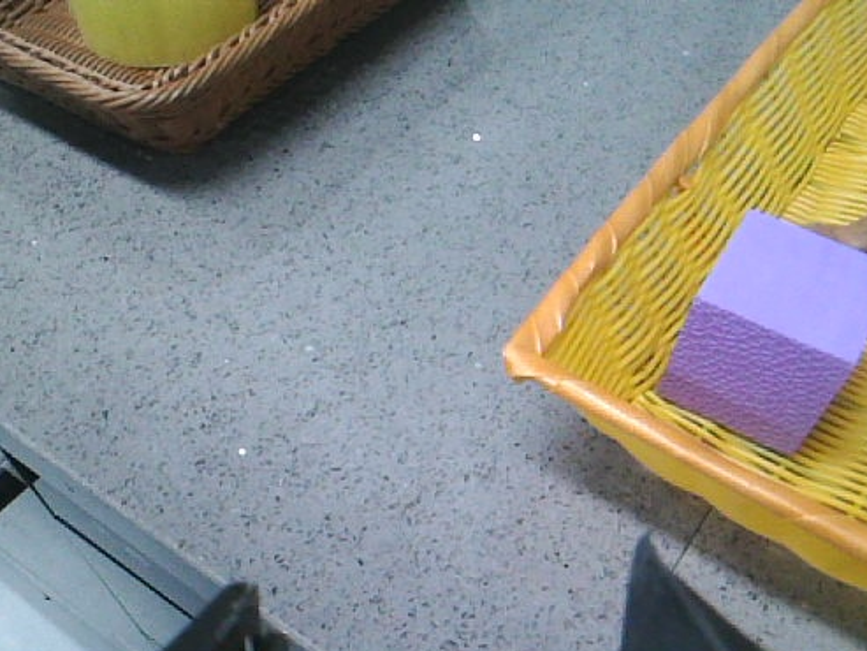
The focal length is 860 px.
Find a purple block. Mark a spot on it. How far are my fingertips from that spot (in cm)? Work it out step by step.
Where the fingertips would meet: at (453, 639), depth ≈ 11.7 cm
Purple block: at (781, 317), depth ≈ 31.3 cm
Forward = object depth - fingertip depth = 31.3 - 11.7 = 19.6 cm
Right of the fingertips ≈ 12.3 cm
Down from the fingertips ≈ -6.2 cm
Straight-line distance = sqrt(forward^2 + right^2 + down^2) = sqrt(19.6^2 + 12.3^2 + (-6.2)^2) = 24.0 cm
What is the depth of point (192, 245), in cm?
45.2
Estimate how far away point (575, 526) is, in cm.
34.9
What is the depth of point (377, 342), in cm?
41.0
